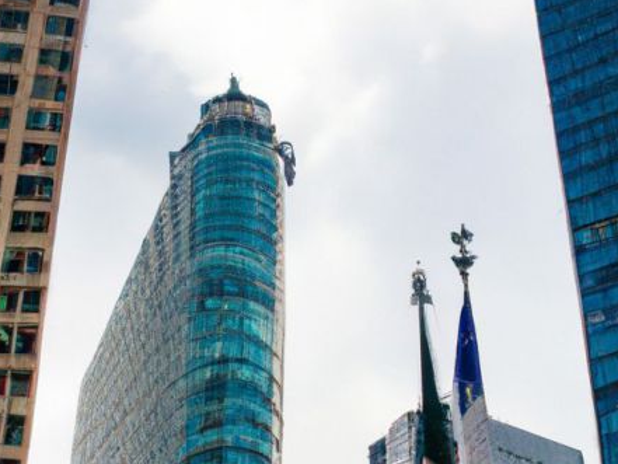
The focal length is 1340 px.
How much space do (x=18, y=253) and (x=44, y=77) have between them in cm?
1163

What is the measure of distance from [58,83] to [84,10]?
567cm

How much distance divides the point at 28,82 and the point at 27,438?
71.0 ft

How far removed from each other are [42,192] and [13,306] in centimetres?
703

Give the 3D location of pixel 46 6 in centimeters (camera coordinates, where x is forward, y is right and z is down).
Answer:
(7912, -1550, -1335)

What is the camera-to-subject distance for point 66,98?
7606 centimetres

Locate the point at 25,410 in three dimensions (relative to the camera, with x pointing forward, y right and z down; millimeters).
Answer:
(66322, -14012, 8811)

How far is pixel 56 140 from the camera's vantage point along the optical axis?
74639 mm

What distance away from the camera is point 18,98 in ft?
249

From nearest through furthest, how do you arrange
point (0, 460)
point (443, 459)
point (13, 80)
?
point (443, 459)
point (0, 460)
point (13, 80)

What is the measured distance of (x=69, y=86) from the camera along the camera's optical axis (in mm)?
76559

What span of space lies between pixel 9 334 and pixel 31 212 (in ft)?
24.2

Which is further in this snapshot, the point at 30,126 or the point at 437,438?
the point at 30,126

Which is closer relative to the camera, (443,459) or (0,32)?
(443,459)

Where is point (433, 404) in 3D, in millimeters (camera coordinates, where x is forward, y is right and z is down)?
(49885, 4662, 6441)

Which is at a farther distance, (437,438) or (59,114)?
(59,114)

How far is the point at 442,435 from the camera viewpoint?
4767 cm

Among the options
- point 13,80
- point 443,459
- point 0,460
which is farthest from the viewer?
point 13,80

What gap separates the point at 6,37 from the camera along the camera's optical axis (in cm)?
7822

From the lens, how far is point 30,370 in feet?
221

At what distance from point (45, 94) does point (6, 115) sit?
8.35 ft

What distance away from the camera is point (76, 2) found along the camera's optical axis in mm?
79539

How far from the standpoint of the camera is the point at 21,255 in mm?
70615
